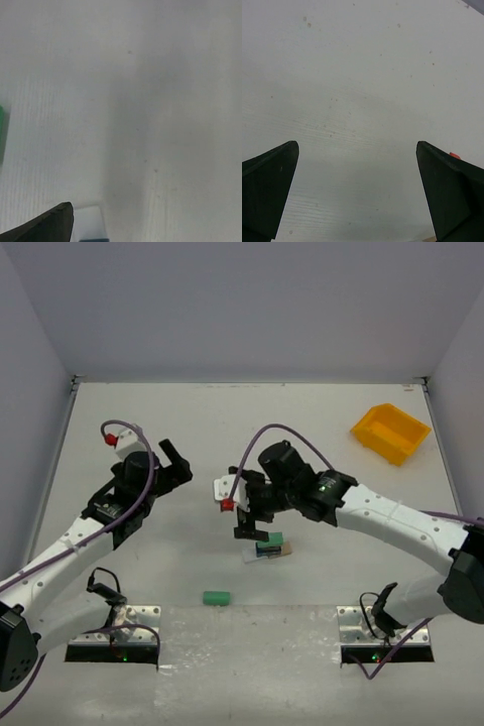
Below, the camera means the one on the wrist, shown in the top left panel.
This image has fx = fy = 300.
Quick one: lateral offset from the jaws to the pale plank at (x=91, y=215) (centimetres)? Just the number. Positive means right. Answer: -7.4
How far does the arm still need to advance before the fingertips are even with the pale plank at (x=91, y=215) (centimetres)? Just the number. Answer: 7.0
